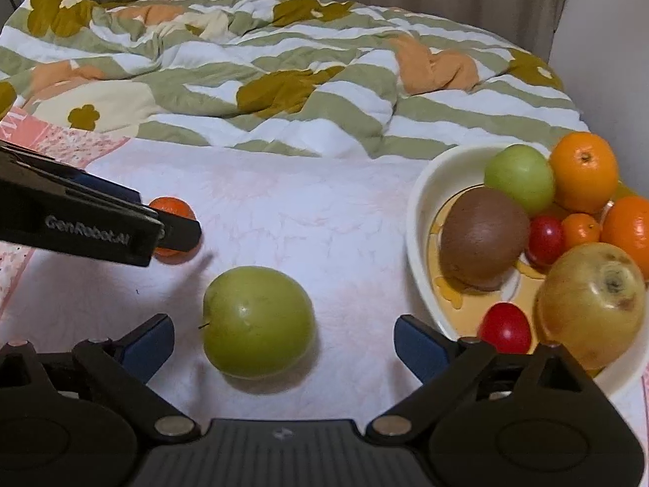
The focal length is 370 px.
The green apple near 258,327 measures 5.2 cm across.
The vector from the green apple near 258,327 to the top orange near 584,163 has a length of 23.3 cm.
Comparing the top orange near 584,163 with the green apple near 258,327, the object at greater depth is the top orange.
